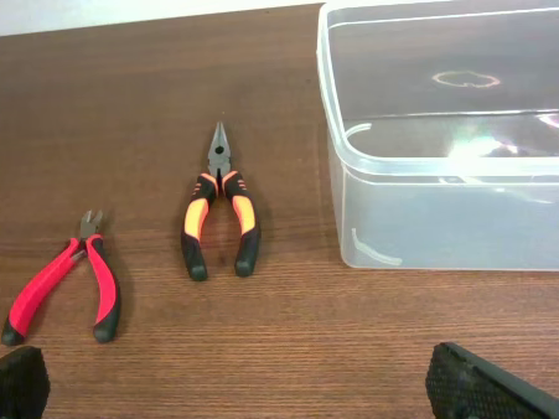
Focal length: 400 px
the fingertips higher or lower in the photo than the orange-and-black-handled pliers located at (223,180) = lower
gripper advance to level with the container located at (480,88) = 26.4cm
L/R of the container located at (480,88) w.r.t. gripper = right
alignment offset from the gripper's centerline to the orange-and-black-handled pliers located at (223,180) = left 1.2cm, down 3.3cm
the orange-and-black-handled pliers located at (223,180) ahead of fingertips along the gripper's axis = 21.9cm
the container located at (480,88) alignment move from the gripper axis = right 19.2cm, up 2.9cm
